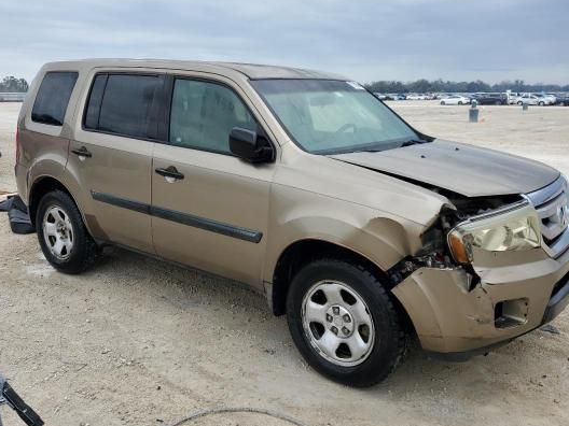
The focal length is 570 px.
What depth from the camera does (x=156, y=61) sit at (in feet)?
14.6

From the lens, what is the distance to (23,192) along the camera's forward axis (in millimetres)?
5522

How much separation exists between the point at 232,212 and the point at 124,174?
3.69ft

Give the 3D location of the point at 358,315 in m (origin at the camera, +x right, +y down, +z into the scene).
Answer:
(0.42, 0.59, 3.27)

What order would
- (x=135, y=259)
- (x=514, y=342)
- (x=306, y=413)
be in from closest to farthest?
(x=306, y=413) → (x=514, y=342) → (x=135, y=259)

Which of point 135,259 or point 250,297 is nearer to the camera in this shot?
point 250,297

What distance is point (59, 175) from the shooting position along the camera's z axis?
4.93 m

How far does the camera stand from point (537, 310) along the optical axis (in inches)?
121

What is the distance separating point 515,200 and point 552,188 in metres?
0.44

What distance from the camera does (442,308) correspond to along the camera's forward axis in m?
2.98

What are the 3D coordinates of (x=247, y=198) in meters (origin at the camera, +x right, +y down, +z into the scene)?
(-0.24, -0.09, 3.65)

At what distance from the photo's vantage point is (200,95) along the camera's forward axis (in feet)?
13.3

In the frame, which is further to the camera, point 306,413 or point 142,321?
point 142,321

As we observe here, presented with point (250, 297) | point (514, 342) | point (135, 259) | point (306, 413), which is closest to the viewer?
point (306, 413)

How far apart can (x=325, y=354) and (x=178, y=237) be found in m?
1.39

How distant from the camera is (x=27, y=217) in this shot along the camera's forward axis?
6.77 meters

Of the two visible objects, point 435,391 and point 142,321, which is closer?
point 435,391

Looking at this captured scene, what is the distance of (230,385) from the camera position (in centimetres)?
348

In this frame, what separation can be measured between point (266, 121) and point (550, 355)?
96.1 inches

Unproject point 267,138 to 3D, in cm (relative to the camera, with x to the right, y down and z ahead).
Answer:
(-11, -48, 364)

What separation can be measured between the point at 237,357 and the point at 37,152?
280 cm

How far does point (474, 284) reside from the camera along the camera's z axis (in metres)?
2.94

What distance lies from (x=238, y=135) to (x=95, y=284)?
2391mm
